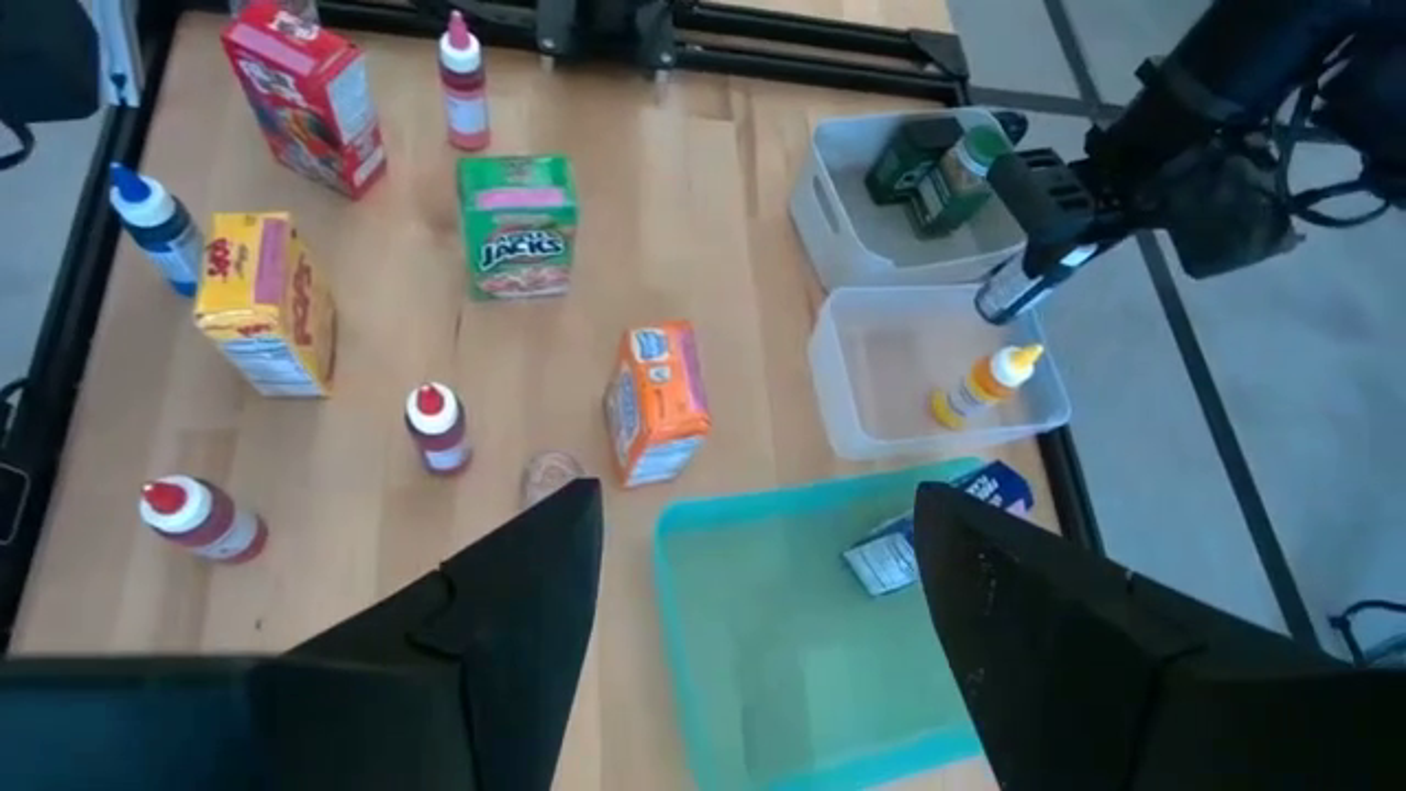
The green cereal carton @ column 515, row 187 is roughly 7.0 centimetres across.
The distance from the yellow cereal box @ column 266, row 315 to the orange carton @ column 655, row 403 is 21.7 centimetres.
The camera sees the orange carton @ column 655, row 403 at a depth of 41.2 centimetres.
